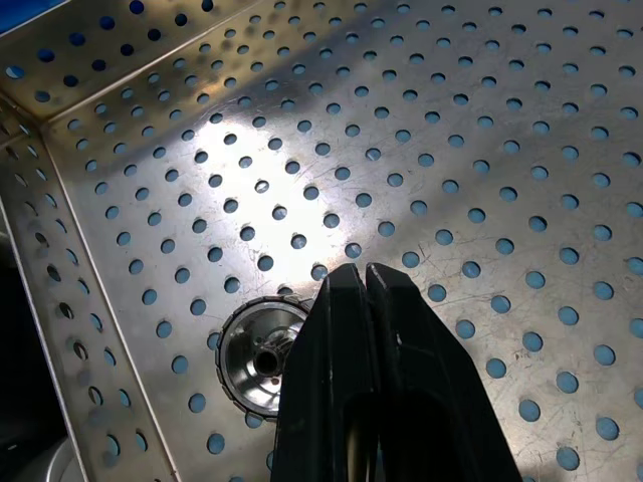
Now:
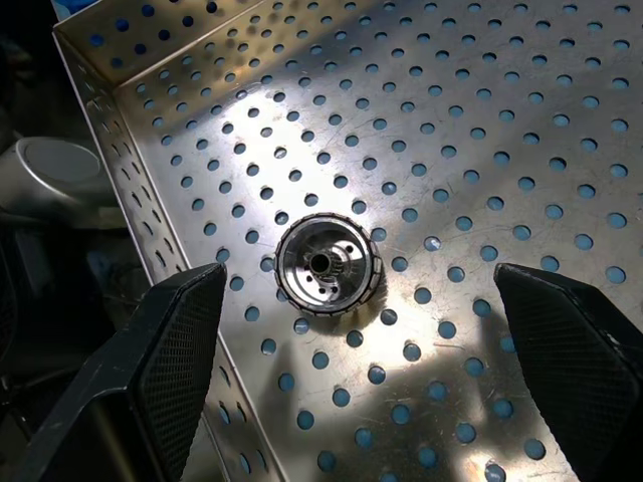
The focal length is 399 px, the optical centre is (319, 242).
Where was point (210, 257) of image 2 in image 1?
[149, 332]
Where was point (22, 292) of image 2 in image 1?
out of view
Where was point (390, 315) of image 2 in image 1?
hidden
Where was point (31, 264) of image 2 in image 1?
out of view
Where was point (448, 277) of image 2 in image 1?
hidden
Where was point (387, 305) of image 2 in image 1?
hidden
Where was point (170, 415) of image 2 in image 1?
on the gripper
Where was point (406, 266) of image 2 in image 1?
hidden
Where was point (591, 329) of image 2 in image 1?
on the gripper
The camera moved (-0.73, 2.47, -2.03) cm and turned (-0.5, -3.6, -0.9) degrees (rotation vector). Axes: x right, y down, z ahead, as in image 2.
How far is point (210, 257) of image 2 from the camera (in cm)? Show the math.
Same point in image 1: (149, 332)
Lens distortion: small
With the camera's turn undone = (149, 332) rotated by (0.5, 3.6, 0.9) degrees = (177, 324)
Disparity in y = 324 - 257 = 67 px
Pixels from centre = 324 - 242 = 82 px
Depth = (focal length × move down - pixels from centre × move ahead) / disparity = (399 × 2.47 - 82 × (-2.03)) / 67 = (985.53 - (-166.46)) / 67 = 1151.99 / 67 = 17.2 cm
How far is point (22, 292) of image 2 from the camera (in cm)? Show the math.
Same point in image 1: out of view, so can't triangulate
Estimated depth ≈ 24.1 cm
